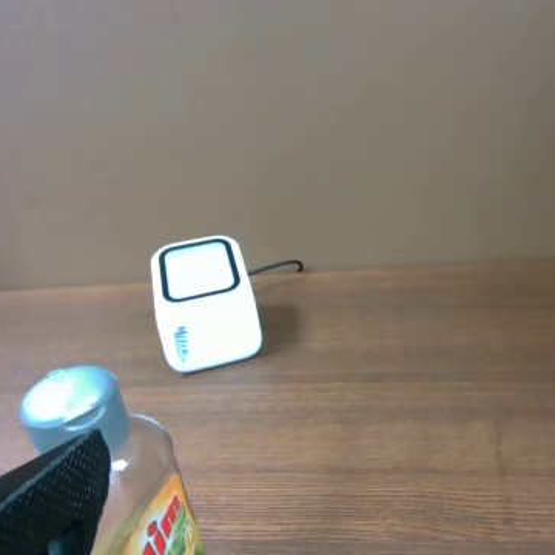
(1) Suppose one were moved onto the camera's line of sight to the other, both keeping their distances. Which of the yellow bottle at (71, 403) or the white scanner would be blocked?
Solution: the white scanner
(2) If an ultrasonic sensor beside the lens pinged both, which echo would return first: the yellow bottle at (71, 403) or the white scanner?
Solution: the yellow bottle
